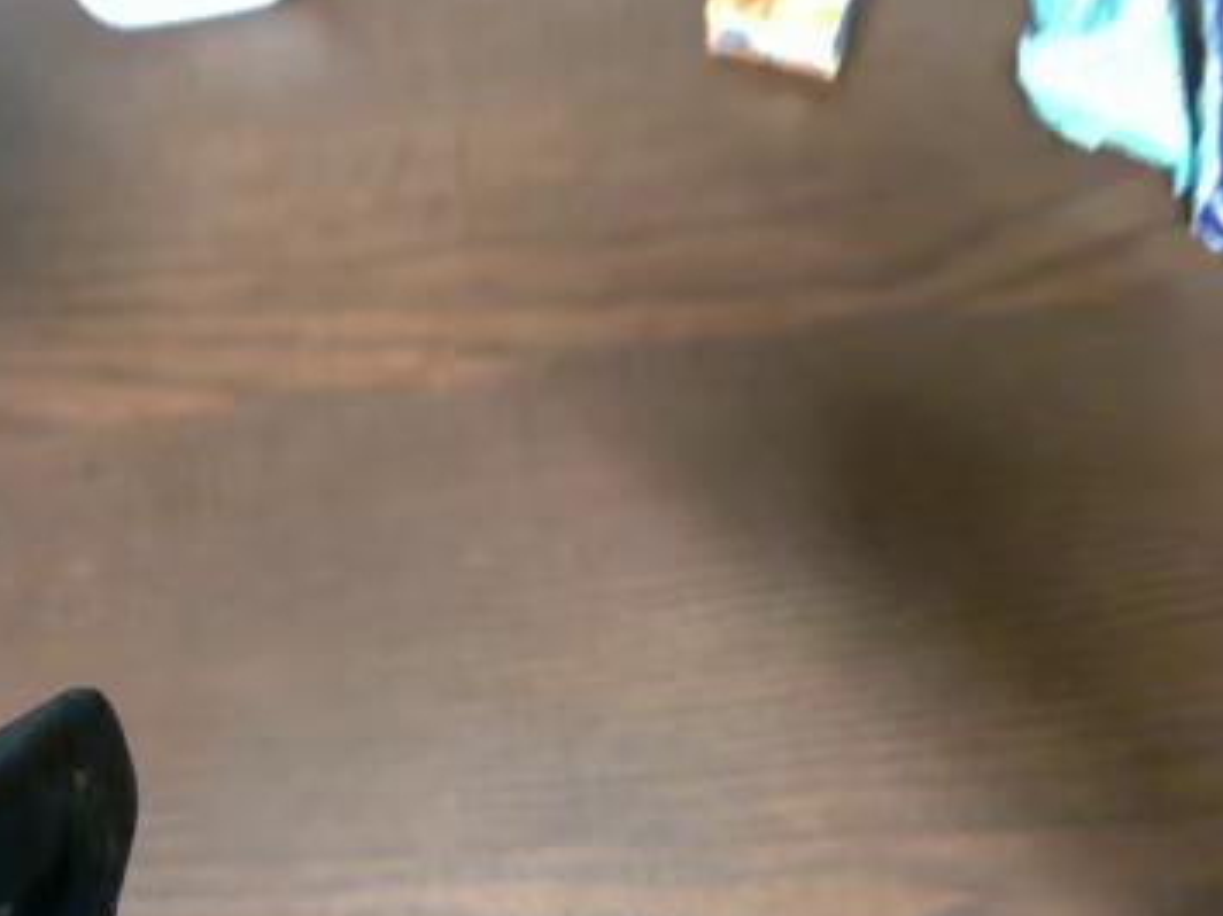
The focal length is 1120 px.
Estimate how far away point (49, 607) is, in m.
0.365
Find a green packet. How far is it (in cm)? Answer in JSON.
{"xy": [1100, 49], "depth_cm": 37.9}
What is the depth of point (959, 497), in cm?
35.6
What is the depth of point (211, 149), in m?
0.444
